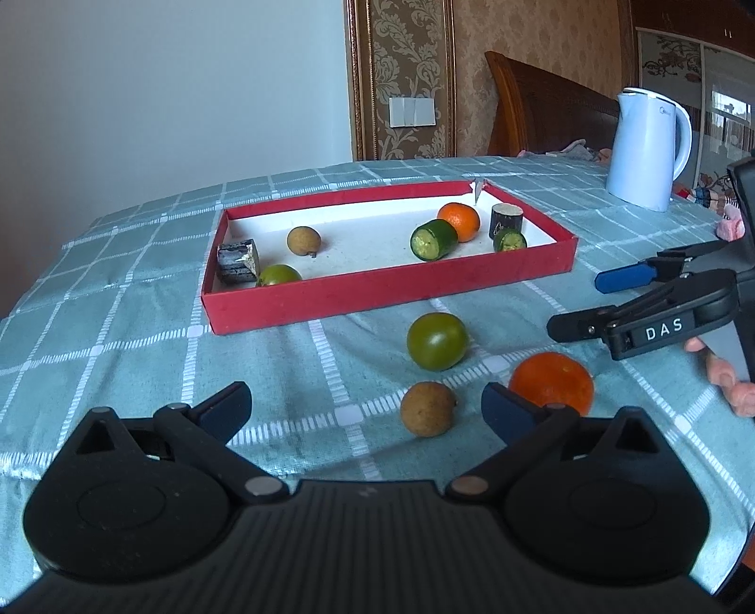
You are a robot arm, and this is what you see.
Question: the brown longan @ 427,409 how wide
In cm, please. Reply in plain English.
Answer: The brown longan @ 427,409 measures 2.5 centimetres across.

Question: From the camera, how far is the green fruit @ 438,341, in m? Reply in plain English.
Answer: The camera sees the green fruit @ 438,341 at a depth of 0.184 metres.

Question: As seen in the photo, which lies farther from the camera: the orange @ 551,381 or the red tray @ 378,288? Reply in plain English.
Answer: Between the orange @ 551,381 and the red tray @ 378,288, the greater distance from the camera belongs to the red tray.

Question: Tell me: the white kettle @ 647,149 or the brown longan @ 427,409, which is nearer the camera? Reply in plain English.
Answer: Looking at the white kettle @ 647,149 and the brown longan @ 427,409, the camera sits closer to the brown longan.

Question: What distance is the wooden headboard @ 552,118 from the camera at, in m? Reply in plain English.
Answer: Measured from the camera, the wooden headboard @ 552,118 is 1.254 metres away.

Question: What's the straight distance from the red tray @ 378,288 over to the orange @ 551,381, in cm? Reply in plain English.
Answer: A straight line from the red tray @ 378,288 to the orange @ 551,381 would be 13.2 centimetres long.

